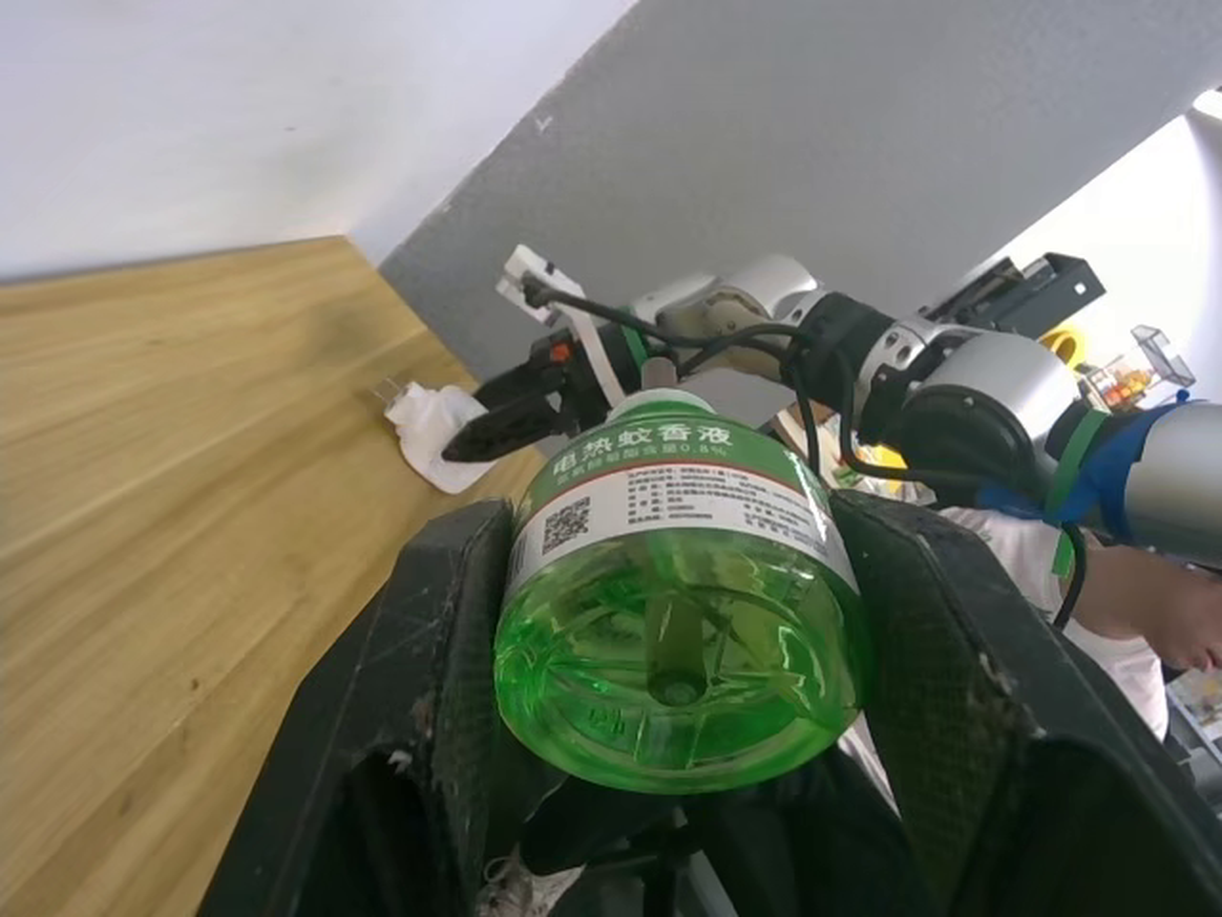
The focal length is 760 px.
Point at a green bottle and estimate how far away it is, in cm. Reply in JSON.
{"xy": [684, 654], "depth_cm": 7.8}
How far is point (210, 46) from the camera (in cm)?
29.1
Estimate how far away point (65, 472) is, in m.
0.301
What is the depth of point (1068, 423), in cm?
31.1
